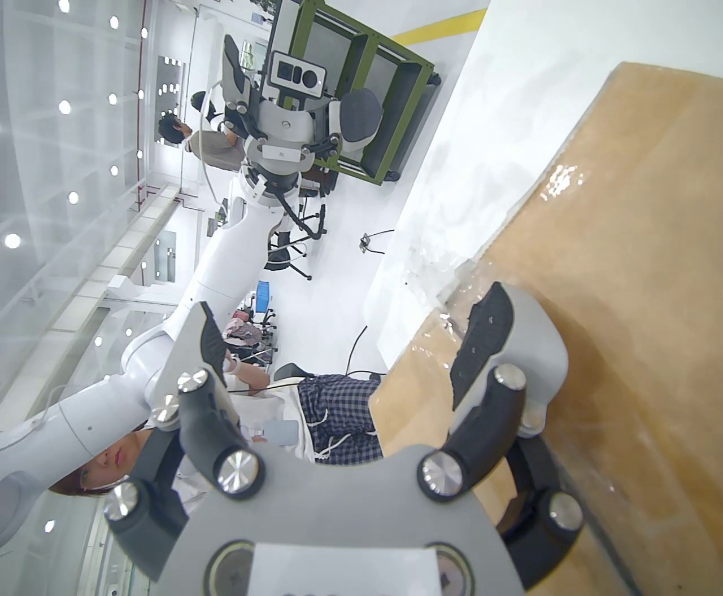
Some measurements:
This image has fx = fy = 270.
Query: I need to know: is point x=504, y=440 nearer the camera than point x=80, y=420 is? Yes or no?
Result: Yes
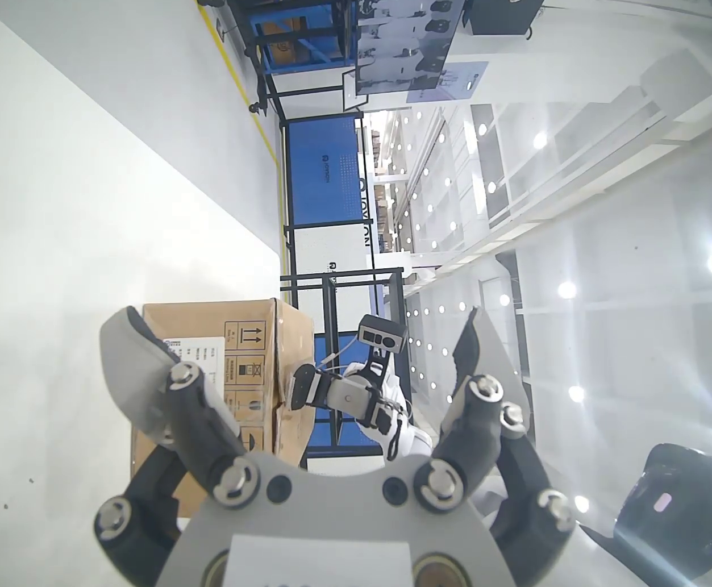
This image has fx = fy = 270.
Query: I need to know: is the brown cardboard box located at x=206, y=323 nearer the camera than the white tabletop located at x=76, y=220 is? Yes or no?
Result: No
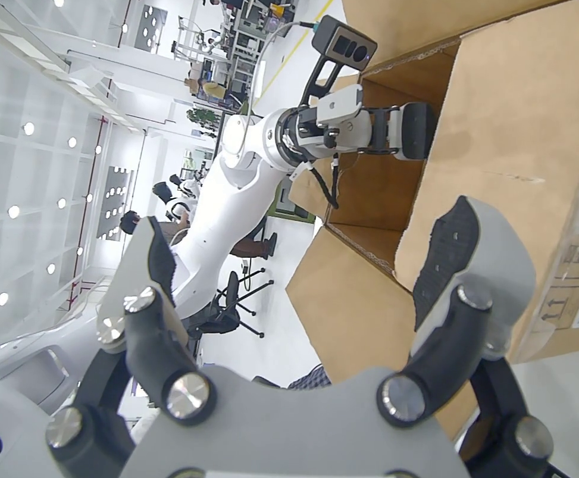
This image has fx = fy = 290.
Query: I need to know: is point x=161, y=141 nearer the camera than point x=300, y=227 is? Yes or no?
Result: No
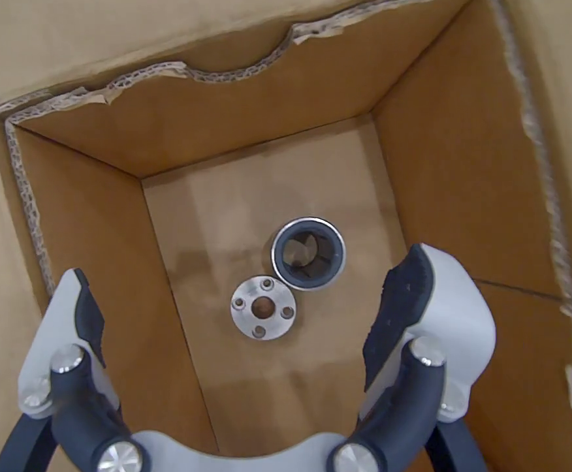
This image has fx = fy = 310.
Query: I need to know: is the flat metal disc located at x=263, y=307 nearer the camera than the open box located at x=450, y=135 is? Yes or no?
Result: No
